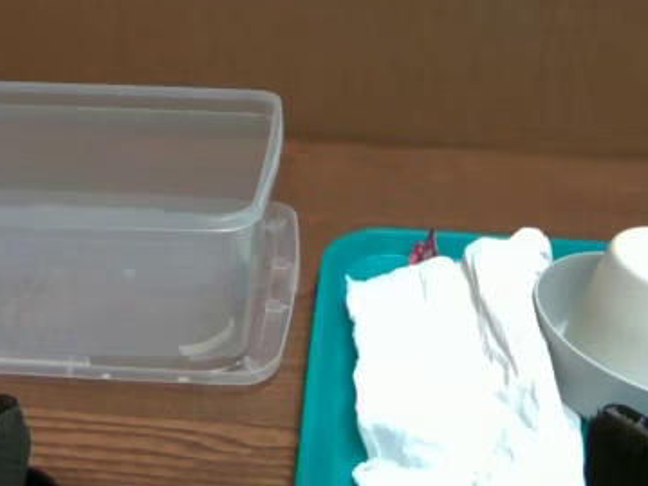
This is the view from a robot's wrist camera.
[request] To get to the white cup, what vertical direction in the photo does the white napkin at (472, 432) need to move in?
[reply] up
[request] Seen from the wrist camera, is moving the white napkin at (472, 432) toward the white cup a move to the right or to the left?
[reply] right
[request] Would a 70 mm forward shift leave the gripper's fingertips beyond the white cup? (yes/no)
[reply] No.
